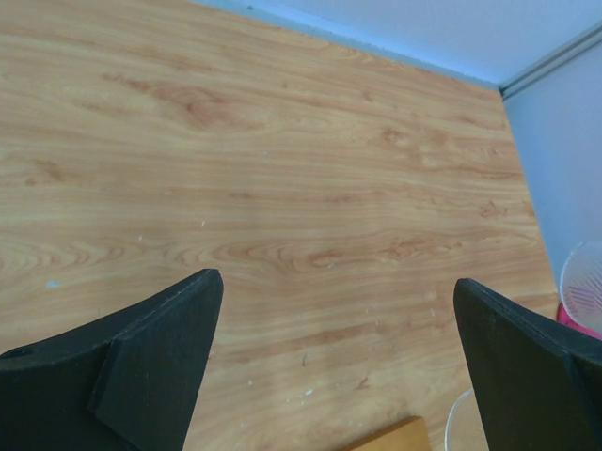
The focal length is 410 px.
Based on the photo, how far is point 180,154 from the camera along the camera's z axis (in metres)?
0.459

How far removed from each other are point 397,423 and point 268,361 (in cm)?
19.1

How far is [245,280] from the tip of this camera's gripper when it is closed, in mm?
315

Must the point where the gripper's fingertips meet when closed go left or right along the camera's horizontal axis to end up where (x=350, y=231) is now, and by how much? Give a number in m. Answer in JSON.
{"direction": "right", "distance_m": 0.054}

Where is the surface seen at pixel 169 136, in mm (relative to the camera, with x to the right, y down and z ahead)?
(-142, -97, 459)

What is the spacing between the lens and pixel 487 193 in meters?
0.724

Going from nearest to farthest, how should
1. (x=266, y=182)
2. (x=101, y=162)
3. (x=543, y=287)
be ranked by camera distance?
(x=101, y=162) < (x=266, y=182) < (x=543, y=287)

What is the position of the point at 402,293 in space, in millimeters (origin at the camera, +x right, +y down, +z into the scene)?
(142, 95, 555)

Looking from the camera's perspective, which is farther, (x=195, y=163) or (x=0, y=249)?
(x=195, y=163)

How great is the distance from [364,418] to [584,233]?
61.8cm

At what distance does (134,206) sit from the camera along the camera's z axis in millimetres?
419

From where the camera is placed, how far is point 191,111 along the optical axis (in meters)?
0.480

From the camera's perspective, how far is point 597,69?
73.9cm

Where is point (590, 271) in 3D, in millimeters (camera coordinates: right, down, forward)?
(195, 31, 254)

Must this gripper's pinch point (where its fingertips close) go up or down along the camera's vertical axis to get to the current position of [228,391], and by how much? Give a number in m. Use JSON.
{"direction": "down", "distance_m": 0.145}

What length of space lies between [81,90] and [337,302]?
0.359 meters

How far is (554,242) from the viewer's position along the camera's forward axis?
0.819 m

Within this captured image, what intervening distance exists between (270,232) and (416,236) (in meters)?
0.239

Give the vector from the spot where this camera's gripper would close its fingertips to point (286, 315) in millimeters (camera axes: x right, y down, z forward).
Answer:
(-28, 82, 315)

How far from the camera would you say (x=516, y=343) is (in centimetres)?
9.1

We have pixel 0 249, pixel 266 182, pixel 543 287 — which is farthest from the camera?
pixel 543 287

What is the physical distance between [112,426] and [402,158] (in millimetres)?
606

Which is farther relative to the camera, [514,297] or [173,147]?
[514,297]

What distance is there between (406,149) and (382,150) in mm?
56

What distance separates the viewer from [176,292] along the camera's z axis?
11.8 centimetres

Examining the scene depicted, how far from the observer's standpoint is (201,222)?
1.470ft
